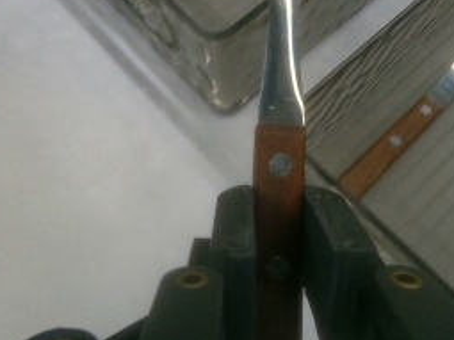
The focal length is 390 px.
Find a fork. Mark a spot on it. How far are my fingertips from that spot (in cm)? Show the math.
Where the fingertips would meet: at (274, 213), depth ≈ 11.2 cm
Fork: at (276, 191), depth ≈ 8.6 cm
Forward = object depth − fingertip depth = 8.6 − 11.2 = -2.6 cm
Right of the fingertips ≈ -0.1 cm
Down from the fingertips ≈ -0.6 cm
Total distance = √(forward² + right² + down²) = √((-2.6)² + (-0.1)² + (-0.6)²) = 2.7 cm
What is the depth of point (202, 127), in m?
0.231
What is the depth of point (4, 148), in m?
0.228
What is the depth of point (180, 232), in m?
0.215
